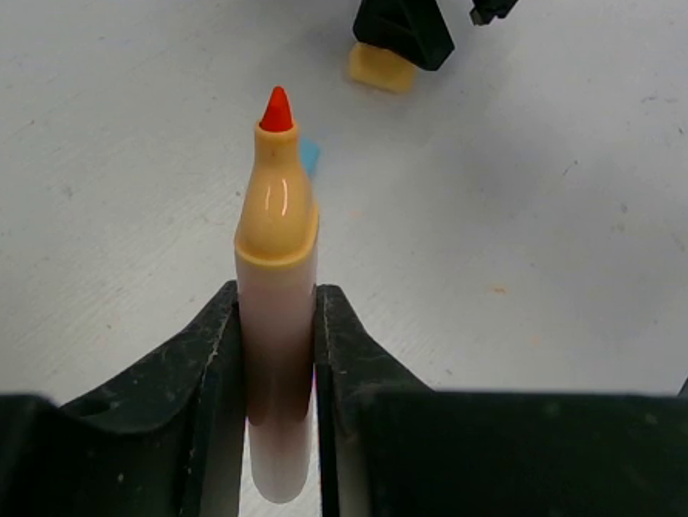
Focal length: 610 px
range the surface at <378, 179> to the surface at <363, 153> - 0.7 inches
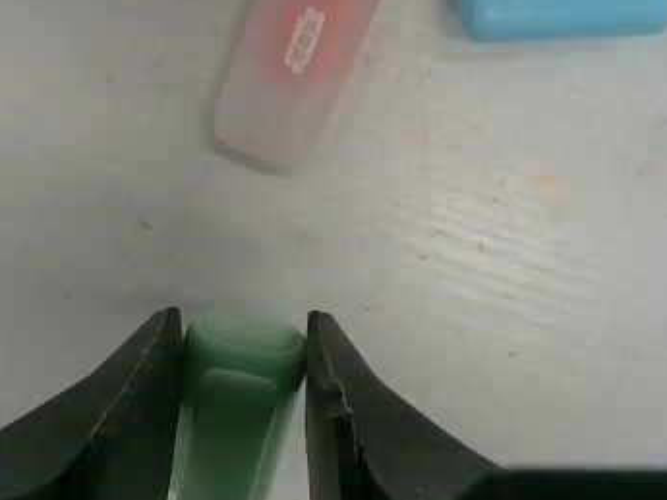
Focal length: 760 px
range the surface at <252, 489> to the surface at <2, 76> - 4.2 inches
